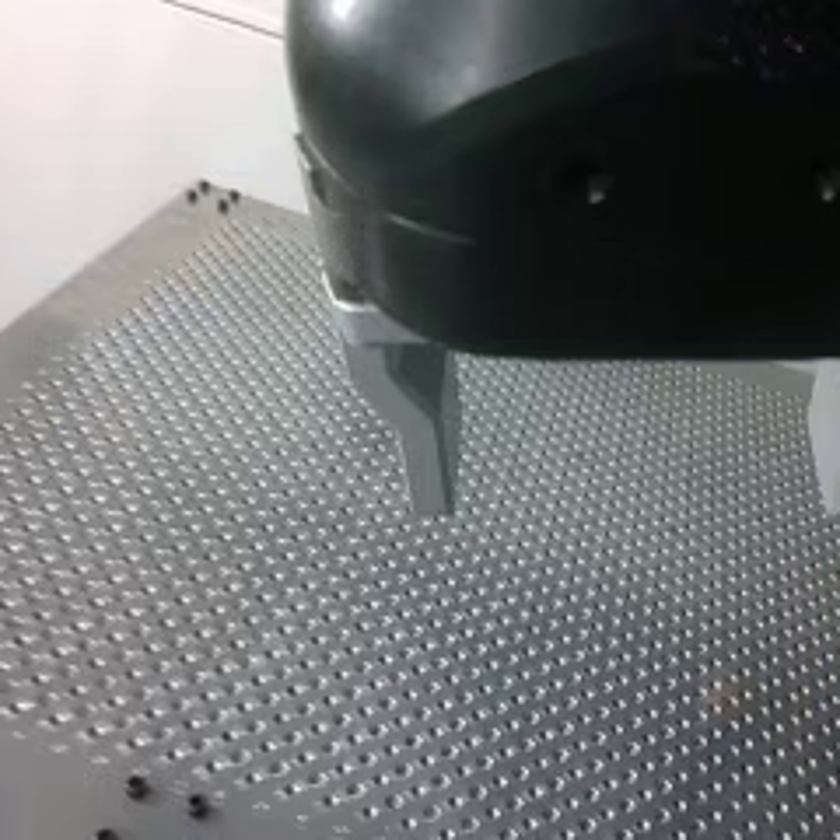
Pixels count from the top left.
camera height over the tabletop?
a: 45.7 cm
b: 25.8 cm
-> a
